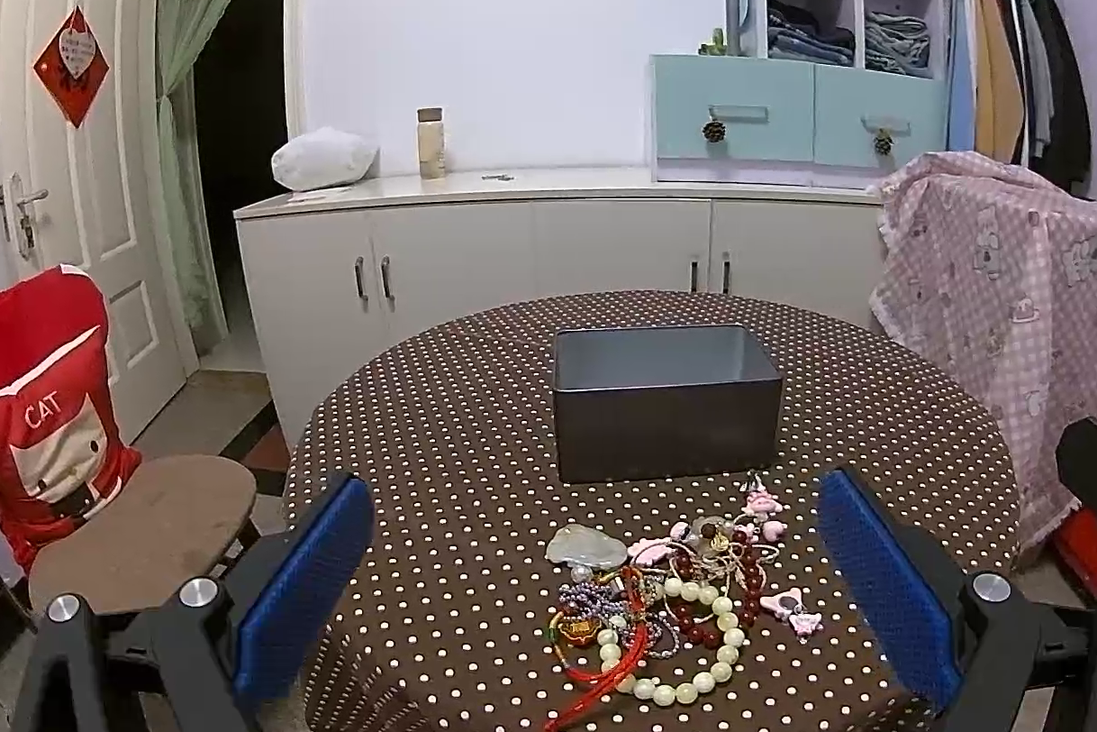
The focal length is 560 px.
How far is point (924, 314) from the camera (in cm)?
105.6
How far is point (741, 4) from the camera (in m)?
1.112
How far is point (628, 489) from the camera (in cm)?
33.3
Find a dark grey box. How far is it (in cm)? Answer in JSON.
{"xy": [645, 401], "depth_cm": 32.1}
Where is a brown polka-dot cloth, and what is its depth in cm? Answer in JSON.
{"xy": [435, 609], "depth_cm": 23.9}
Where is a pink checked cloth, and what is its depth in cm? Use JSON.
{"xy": [1065, 308], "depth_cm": 68.0}
